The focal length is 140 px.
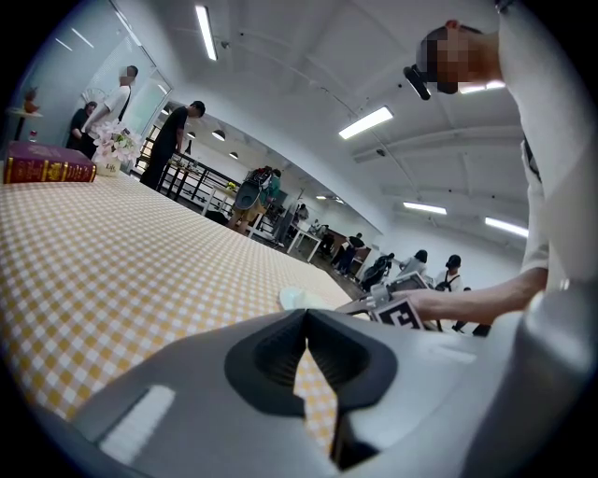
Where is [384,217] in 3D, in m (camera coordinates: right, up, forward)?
(3.086, 0.848, 4.700)

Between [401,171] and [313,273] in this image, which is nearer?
[313,273]

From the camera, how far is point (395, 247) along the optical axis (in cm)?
444.2

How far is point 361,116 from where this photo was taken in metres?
2.19

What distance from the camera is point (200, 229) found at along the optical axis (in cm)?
39.5

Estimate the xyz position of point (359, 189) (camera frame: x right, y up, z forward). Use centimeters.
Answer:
(184.3, 160.5, 409.0)

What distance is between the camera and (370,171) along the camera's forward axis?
3815 mm

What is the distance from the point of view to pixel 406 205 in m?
3.40

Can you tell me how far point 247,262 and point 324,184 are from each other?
3.81 m

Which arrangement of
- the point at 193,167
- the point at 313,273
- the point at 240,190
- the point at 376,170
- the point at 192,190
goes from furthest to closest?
the point at 376,170, the point at 192,190, the point at 193,167, the point at 240,190, the point at 313,273

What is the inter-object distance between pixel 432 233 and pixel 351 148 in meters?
3.71

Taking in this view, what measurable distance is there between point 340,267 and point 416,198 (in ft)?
10.80

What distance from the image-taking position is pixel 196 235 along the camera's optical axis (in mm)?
348

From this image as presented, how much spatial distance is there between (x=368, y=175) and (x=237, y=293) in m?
4.92

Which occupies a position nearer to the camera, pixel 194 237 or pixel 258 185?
pixel 194 237

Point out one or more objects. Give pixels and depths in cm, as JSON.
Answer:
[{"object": "plate", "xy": [301, 300], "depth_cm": 34.3}]

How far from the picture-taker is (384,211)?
4628mm

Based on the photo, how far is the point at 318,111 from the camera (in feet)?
8.88
